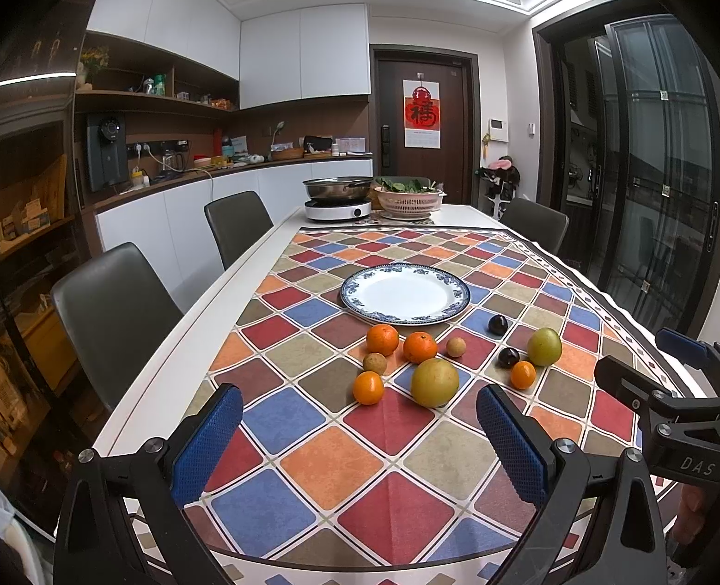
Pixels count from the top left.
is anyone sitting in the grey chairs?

No, they're empty.

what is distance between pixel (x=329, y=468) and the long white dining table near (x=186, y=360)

0.258 m

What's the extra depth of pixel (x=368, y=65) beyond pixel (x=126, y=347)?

1.038 m

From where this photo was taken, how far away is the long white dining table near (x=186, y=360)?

0.338 m

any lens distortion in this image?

Yes, a wide-angle fisheye look.

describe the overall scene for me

A dining table with a colorful diamond-patterned cover sits in a home kitchen or dining area, with loose fruit and a blue-and-white plate on it. A pan on a white cooker and a basket of greens are at the far end, with grey chairs along the sides. White cabinets, a dark door with a red hanging decoration and dark-framed glass doors are in the background, and black gripper parts with blue pads show in the foreground.

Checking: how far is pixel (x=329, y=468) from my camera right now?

0.210 m

